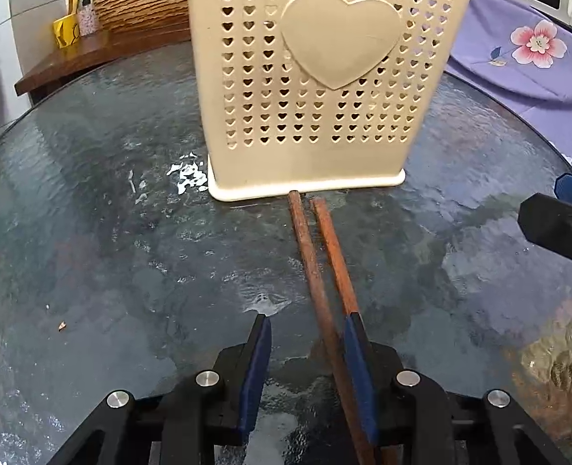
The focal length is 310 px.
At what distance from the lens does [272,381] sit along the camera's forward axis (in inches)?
4.53

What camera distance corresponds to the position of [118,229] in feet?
0.541

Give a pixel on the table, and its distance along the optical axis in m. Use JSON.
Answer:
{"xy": [62, 257], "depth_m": 0.149}

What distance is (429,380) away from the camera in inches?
2.77

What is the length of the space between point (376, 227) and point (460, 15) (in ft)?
0.430

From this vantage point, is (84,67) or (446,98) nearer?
(446,98)

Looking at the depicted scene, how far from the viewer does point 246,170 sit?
16.9cm

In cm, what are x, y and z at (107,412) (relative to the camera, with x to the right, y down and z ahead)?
(-5.0, 4.8, 6.2)

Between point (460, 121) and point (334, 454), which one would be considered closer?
point (334, 454)

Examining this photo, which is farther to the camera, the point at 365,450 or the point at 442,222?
the point at 442,222

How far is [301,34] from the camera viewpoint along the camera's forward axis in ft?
0.364

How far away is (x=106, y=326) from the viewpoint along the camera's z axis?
0.125 m

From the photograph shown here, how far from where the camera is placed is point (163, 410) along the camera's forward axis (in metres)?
0.071

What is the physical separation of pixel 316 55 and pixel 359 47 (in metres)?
0.021

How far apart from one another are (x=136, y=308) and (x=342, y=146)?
139mm

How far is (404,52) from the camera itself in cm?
12.3

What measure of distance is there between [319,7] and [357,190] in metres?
0.118

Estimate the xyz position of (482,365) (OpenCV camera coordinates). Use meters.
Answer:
(0.096, 0.065, 0.116)

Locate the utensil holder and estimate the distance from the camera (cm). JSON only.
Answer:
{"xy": [328, 73], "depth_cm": 12.8}
